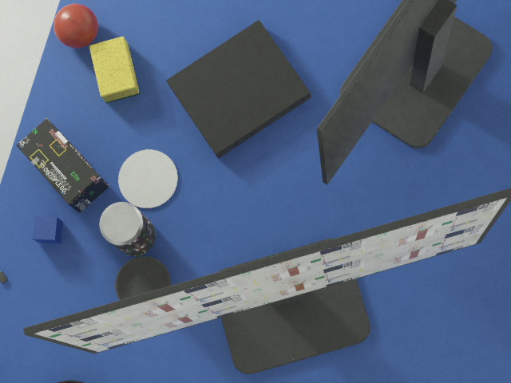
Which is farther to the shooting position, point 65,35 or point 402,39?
point 65,35

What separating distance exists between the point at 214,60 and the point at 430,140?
1.214 ft

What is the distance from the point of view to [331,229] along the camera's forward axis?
5.839 feet

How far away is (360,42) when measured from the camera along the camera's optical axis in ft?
6.03

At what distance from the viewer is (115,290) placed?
177.2 centimetres

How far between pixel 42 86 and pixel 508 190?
893 millimetres

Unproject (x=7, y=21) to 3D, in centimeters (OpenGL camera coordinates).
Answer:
(-59.7, 40.8, -271.1)

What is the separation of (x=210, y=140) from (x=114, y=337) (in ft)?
1.35

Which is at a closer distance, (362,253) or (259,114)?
(362,253)

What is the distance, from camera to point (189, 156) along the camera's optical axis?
5.981ft

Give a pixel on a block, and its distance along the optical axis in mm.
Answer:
(47, 230), 1780 mm

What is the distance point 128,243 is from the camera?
1.68 metres

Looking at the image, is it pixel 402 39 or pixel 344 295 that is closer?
pixel 402 39

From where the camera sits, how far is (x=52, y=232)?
177.9 cm

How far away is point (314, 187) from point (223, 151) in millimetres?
156

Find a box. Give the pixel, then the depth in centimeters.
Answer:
(239, 88), 180.8 centimeters

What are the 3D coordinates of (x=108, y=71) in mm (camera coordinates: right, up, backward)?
(-237, 194, -1821)

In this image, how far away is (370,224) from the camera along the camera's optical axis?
1.78m

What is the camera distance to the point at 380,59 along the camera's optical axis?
4.692 feet
